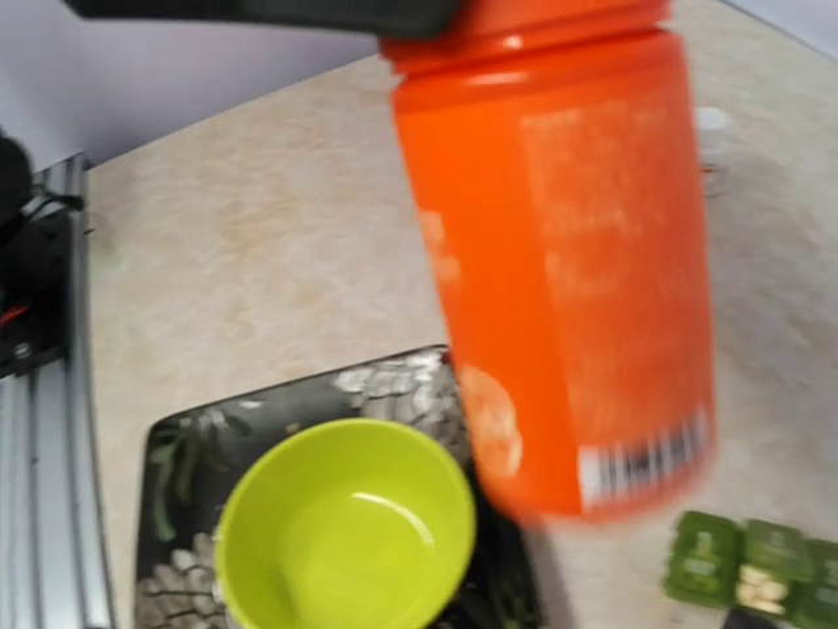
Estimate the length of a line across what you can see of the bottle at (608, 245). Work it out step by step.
True size ≈ 4.6 cm
Edges: (437, 280), (704, 227)
Apparent size = √((704 - 437)² + (280 - 227)²) = 272 px
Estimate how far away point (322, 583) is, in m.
0.305
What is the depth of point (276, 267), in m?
0.493
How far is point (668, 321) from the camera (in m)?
0.105
